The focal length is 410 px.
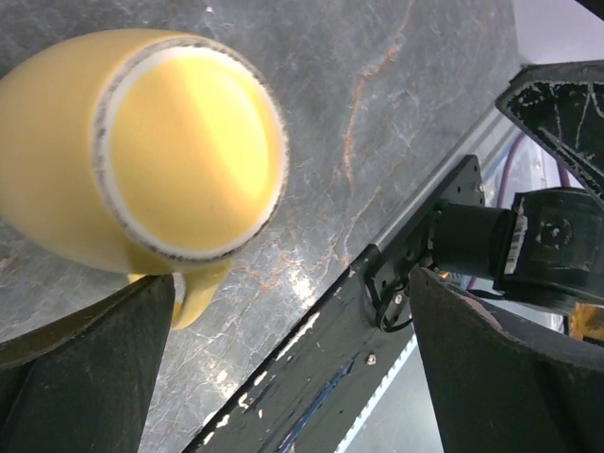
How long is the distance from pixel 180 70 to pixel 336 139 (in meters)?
0.20

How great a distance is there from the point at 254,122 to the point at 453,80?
1.113ft

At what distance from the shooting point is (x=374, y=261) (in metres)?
0.33

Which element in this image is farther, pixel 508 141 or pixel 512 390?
pixel 508 141

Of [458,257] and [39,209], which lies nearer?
[39,209]

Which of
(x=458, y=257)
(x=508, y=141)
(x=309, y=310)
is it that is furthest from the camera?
(x=508, y=141)

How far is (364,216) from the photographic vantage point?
1.044 ft

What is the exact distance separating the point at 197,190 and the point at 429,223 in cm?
29.7

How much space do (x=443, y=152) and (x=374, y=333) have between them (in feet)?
0.60

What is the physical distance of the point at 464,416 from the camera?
103 millimetres

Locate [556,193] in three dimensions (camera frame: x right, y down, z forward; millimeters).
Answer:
(180, -23, 290)

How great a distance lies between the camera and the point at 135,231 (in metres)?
0.09

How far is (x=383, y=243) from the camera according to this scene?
1.112 feet

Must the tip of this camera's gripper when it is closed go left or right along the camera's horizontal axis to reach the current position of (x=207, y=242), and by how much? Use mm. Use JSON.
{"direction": "left", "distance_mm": 20}

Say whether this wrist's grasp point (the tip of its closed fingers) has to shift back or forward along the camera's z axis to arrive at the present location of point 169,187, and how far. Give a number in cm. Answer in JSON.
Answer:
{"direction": "back", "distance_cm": 5.4}

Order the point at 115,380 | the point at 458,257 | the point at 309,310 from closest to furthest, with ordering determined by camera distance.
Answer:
the point at 115,380 → the point at 309,310 → the point at 458,257

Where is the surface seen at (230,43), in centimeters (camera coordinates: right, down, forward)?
(-3.8, -9.8, 21.8)

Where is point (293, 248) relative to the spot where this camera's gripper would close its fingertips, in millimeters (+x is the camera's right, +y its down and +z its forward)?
(-1, -4, 120)

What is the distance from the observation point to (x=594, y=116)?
9.8cm

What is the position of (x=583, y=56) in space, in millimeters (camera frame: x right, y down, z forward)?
(335, -203, 487)

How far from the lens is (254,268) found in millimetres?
249

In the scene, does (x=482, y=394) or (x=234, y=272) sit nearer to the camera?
(x=482, y=394)

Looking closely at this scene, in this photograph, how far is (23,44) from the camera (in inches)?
6.12

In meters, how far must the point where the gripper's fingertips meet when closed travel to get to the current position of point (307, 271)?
0.13

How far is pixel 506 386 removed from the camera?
0.08m

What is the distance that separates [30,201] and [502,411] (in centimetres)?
12.1

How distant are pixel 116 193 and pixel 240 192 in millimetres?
31
